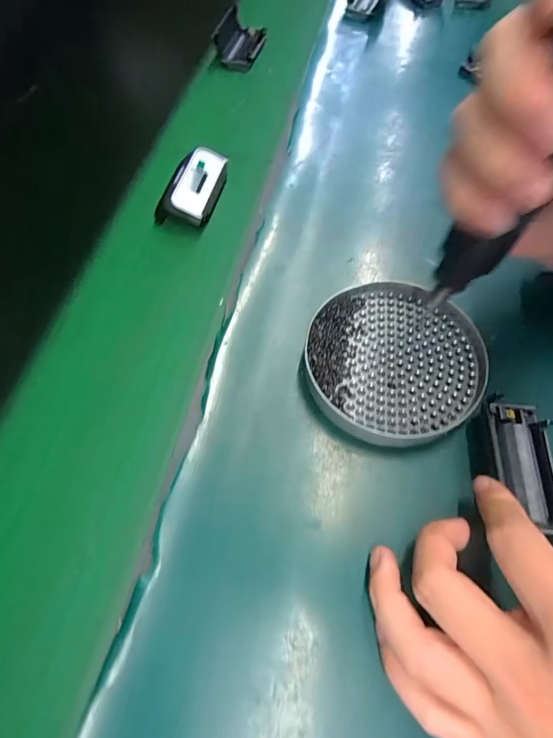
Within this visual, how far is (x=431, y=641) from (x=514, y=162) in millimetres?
207

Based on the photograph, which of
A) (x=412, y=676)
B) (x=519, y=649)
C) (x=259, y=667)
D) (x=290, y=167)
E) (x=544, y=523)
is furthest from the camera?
(x=290, y=167)

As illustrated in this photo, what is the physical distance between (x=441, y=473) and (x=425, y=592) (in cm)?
8.5

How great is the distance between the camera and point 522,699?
0.159m

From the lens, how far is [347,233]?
35.0 cm

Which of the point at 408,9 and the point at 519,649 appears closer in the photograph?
the point at 519,649

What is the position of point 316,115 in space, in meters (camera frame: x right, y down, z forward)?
(0.039, -0.253, 0.419)

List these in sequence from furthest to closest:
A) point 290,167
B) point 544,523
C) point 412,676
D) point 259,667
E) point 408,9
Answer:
point 408,9 > point 290,167 > point 544,523 > point 259,667 > point 412,676

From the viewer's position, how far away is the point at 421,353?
0.920 feet

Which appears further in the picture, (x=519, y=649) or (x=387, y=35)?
(x=387, y=35)

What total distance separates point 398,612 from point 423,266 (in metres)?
0.244

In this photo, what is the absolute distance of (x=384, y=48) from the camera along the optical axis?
48.1 cm

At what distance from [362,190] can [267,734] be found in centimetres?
38.8

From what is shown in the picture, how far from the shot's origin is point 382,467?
26.3 cm

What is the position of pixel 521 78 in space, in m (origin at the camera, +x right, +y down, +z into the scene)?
(0.093, -0.110, 0.160)

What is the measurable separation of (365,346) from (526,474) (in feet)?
0.402

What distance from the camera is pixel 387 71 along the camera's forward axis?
45.2 centimetres

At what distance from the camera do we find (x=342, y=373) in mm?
272

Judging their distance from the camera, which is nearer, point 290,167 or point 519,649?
point 519,649

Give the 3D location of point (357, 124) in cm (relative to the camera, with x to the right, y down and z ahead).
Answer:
(8.0, -24.0, 41.3)

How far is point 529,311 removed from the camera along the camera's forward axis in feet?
1.004

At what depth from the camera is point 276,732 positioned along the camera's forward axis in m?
0.195

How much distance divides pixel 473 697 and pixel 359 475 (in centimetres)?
11.8
